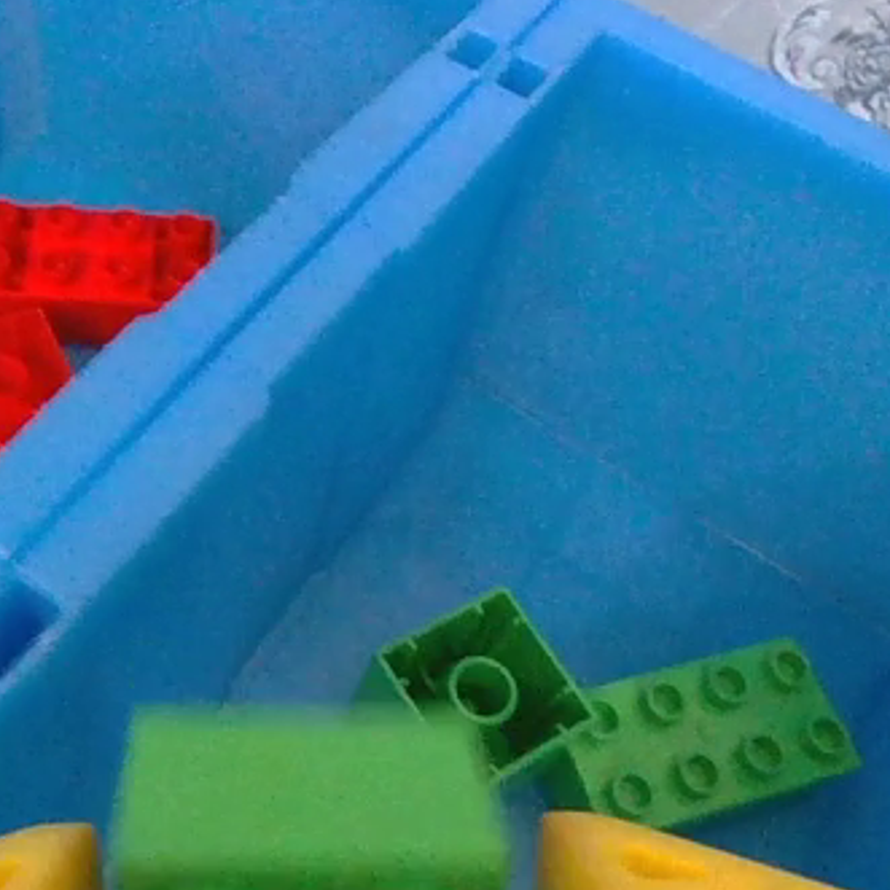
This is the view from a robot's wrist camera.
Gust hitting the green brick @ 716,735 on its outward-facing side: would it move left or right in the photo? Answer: left
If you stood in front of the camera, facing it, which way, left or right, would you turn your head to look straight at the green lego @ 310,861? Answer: right
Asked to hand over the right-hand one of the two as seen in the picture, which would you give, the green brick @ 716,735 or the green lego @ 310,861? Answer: the green brick
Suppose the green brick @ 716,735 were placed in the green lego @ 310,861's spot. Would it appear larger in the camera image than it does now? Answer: yes
